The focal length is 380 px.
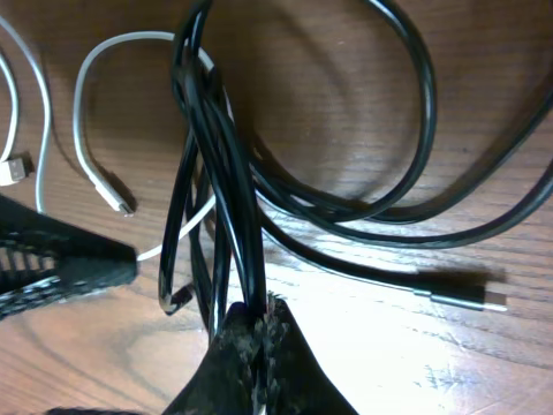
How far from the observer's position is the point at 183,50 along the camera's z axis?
0.139 metres

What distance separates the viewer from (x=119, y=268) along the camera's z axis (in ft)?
0.415

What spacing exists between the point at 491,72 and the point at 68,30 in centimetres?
19.4

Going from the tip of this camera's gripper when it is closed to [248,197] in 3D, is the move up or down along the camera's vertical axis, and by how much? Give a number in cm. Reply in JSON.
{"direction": "up", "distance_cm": 3.7}

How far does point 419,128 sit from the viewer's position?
14.4 centimetres

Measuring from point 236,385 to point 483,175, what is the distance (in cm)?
11.9

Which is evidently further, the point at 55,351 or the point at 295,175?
the point at 55,351

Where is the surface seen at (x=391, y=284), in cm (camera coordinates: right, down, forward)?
(4.8, 3.2, 16.2)

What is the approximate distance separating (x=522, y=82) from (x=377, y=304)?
0.328ft

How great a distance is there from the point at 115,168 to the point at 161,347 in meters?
0.108

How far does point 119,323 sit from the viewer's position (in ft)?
0.736

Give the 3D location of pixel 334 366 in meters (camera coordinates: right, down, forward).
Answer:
(0.028, 0.076, 0.182)

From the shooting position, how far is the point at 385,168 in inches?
5.99

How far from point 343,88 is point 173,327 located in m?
0.156

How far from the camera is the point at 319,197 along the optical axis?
0.162 metres

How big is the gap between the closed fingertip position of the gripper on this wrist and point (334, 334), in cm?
9.3

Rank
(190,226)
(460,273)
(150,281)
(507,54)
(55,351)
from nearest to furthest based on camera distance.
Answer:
(507,54)
(460,273)
(190,226)
(150,281)
(55,351)

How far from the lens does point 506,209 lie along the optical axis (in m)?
0.142

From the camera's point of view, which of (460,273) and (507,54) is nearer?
(507,54)

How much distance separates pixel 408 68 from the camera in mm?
141

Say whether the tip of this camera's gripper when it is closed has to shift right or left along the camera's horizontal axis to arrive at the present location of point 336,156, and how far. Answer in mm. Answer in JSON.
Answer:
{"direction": "right", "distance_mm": 32}

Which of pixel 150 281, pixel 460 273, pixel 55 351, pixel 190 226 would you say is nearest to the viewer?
pixel 460 273

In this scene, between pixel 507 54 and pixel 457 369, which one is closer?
pixel 507 54

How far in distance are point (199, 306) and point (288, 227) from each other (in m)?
0.063

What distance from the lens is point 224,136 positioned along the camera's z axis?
4.43 inches

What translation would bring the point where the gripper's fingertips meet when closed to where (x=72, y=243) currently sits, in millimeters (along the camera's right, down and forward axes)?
(-60, -23, 23)

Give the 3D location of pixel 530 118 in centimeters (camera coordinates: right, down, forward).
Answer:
(8.6, -3.0, 13.3)
